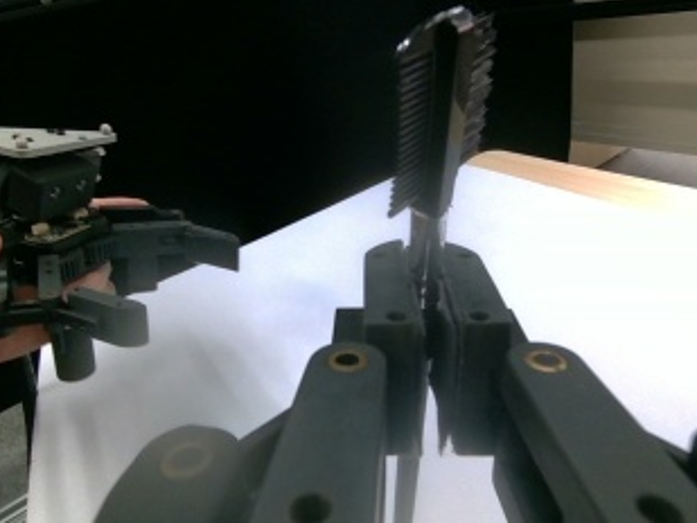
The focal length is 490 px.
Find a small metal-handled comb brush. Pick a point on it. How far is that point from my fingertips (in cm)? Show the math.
Where the fingertips would meet: pixel (414, 280), depth: about 11.2 cm
Small metal-handled comb brush: pixel (445, 55), depth: about 7.6 cm
Ahead = object depth - fingertip depth = 7.6 - 11.2 = -3.6 cm
Right of the fingertips: about 0.2 cm
Down from the fingertips: about -3.7 cm
Distance = sqrt(ahead^2 + right^2 + down^2) = sqrt((-3.6)^2 + 0.2^2 + (-3.7)^2) = 5.2 cm
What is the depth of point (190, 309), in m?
0.456
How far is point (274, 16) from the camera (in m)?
1.104
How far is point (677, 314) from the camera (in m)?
0.309
